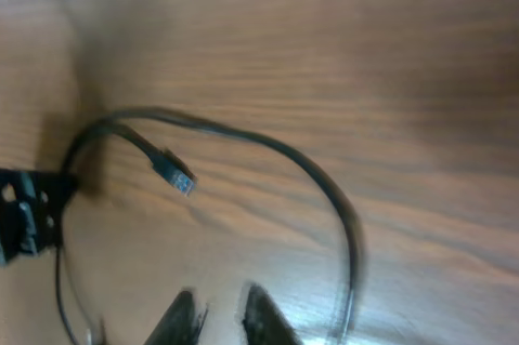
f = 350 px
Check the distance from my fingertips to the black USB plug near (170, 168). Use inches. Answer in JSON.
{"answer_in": 7.5}
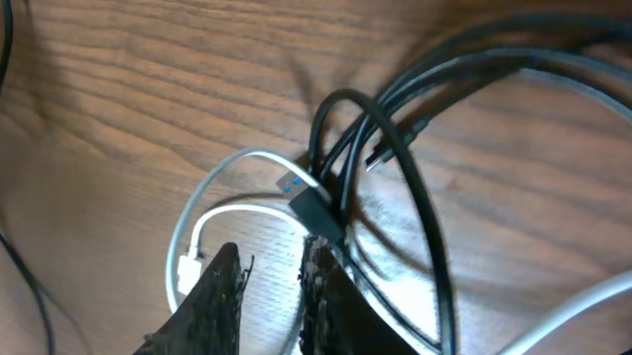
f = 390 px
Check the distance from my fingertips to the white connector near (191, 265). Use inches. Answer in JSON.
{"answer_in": 6.1}
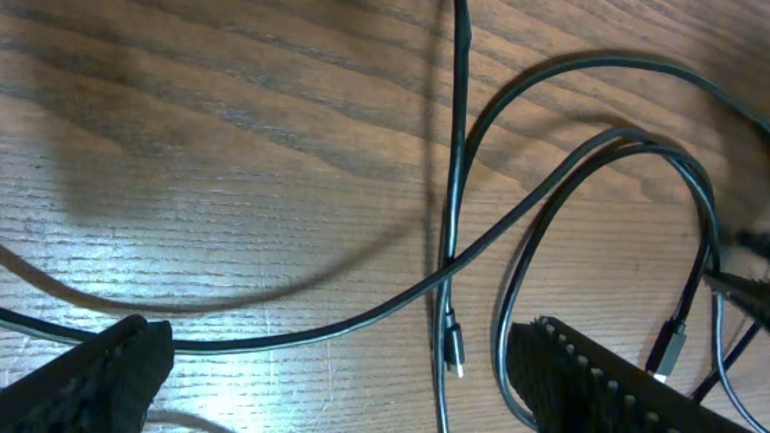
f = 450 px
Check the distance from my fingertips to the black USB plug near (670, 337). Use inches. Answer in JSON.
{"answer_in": 10.5}
